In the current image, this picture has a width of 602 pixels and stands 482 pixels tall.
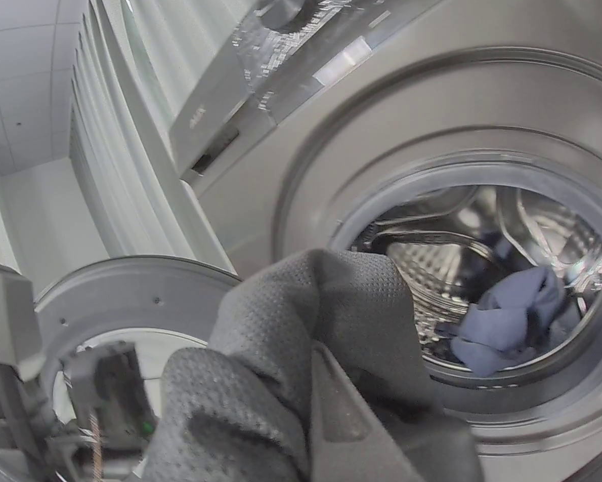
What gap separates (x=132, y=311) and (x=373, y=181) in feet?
0.967

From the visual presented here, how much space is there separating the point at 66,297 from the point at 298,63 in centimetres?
35.8

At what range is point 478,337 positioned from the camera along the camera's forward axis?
0.336m

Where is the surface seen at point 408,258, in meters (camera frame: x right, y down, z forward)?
(0.241, 0.044, 0.575)

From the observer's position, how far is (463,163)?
0.534 ft

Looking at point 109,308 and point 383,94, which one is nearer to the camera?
point 383,94

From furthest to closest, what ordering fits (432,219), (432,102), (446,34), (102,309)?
(432,219) > (102,309) > (432,102) > (446,34)

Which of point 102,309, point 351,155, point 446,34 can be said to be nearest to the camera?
point 446,34

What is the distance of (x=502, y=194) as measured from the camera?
1.226 ft

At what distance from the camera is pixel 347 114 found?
0.199 m

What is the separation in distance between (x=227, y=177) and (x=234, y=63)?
13.6cm

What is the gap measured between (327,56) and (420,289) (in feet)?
1.806

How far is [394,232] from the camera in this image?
543mm

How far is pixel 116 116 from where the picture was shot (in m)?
1.328

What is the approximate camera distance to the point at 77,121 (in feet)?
6.799

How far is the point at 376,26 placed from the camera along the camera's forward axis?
0.142 metres

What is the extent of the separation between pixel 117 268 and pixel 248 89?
0.251 meters

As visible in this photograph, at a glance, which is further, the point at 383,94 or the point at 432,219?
the point at 432,219

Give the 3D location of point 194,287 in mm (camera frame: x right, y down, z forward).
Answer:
(-121, 56, 290)

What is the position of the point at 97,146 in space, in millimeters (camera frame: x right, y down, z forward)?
(-1694, -734, 1731)

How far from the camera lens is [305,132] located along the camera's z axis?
0.716ft

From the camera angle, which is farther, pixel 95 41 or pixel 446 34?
pixel 95 41

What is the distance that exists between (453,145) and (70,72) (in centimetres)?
329.9
